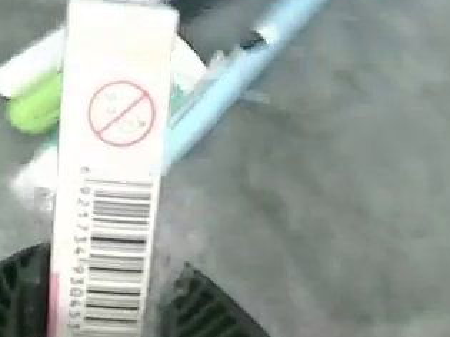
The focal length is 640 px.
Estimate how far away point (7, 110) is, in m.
0.24
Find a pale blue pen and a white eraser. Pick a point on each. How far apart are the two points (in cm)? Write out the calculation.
Pale blue pen: at (269, 52), depth ≈ 23.9 cm
White eraser: at (115, 180), depth ≈ 10.5 cm
Offset in the image plane ≈ 6.9 cm
Depth offset = 23.9 - 10.5 = 13.4 cm
Total distance = √(offset in the image plane² + depth offset²) = √(6.9² + 13.4²) = 15.1 cm
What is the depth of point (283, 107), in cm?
24.8
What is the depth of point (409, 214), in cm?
26.0
